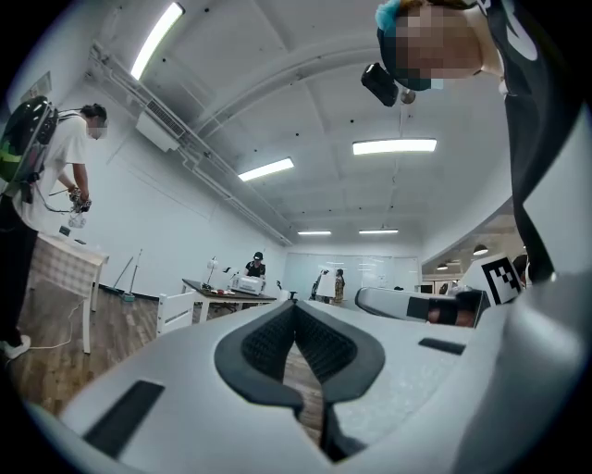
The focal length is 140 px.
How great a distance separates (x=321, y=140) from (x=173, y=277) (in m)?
4.221

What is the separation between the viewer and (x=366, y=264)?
4753mm

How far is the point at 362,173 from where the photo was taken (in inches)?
122.49

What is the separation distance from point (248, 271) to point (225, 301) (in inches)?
51.72

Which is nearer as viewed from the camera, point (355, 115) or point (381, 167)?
point (355, 115)

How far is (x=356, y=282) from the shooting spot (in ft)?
15.165

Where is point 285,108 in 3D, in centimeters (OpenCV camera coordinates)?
(-15.1, -215.6, 191.5)

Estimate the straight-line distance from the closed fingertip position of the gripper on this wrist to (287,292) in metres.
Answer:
1.454

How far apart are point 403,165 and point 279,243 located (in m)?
5.320

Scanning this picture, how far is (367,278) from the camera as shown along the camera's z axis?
4532mm

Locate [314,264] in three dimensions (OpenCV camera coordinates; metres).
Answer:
(0.808, 1.240, 5.555)

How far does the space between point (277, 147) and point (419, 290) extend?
4.979 metres

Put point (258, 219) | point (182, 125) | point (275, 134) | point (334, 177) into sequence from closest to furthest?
point (182, 125) → point (275, 134) → point (334, 177) → point (258, 219)

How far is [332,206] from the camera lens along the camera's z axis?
475.1 centimetres

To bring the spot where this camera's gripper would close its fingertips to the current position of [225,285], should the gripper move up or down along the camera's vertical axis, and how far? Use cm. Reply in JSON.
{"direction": "down", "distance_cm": 71.1}

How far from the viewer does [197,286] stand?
1.403 meters

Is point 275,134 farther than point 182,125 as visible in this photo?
Yes

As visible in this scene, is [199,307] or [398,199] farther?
[398,199]

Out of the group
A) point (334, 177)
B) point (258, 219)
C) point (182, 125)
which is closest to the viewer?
point (182, 125)

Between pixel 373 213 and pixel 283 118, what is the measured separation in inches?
161.48

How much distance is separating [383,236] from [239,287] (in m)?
5.286

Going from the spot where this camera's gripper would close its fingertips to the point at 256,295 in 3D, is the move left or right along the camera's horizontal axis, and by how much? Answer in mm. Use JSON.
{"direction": "left", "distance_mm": 568}

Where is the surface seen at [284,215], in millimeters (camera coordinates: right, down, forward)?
(-414, -795, 5852)

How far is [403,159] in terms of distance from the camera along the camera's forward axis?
2387 millimetres

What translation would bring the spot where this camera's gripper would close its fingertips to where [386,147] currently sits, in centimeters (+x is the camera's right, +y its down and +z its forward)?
(123.4, -122.0, 139.0)

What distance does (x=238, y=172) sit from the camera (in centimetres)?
363.9

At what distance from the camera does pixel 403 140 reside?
1310 mm
